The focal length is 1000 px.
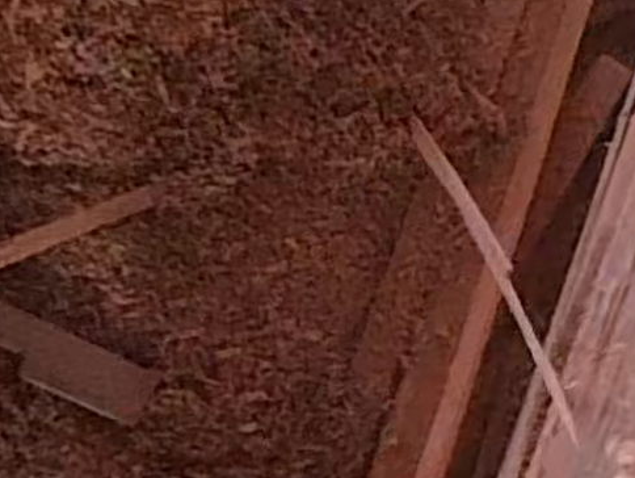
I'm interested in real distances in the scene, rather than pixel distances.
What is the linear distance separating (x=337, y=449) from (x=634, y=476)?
368 millimetres

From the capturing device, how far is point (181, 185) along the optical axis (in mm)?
767

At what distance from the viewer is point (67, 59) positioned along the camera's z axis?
0.73 metres

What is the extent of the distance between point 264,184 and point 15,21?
0.22 metres

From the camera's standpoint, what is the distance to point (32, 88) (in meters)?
0.73

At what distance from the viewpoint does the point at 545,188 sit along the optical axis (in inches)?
34.06

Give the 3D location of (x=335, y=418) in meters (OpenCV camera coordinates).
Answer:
(0.014, 0.141, 0.779)

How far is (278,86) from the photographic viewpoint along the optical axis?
0.79 m

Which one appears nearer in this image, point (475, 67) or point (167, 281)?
point (167, 281)

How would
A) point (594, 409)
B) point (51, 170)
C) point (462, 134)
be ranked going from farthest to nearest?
point (462, 134) > point (51, 170) > point (594, 409)

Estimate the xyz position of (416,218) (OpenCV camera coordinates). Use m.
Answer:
(0.081, -0.016, 0.813)

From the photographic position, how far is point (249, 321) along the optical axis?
0.78 metres

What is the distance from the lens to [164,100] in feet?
2.48

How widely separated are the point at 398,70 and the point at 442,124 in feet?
0.19

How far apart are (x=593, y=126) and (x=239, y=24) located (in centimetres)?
32.9

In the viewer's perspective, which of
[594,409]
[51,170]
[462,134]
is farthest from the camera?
[462,134]

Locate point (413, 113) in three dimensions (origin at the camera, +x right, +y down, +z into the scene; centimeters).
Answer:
(7.9, -10.2, 82.3)

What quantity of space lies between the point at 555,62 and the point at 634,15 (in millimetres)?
128

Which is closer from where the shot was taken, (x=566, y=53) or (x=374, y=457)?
(x=374, y=457)

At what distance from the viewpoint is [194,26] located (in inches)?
29.67

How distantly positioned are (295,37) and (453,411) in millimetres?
321

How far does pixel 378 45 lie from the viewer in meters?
0.83
